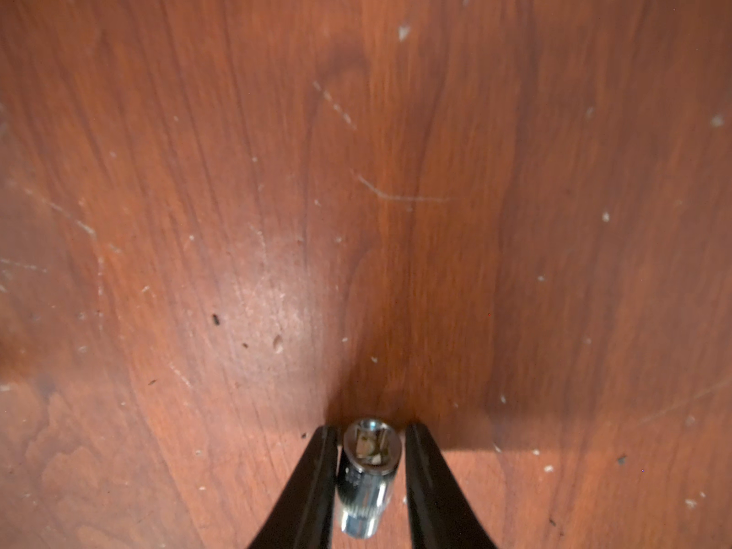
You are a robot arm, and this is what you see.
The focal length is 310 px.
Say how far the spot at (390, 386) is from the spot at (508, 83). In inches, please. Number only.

2.9

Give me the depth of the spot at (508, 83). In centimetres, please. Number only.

5.8

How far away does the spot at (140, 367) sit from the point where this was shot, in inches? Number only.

3.8

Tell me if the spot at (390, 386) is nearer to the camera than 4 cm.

No

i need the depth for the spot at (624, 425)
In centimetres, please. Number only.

8.6

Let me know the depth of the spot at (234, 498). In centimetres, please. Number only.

11.5

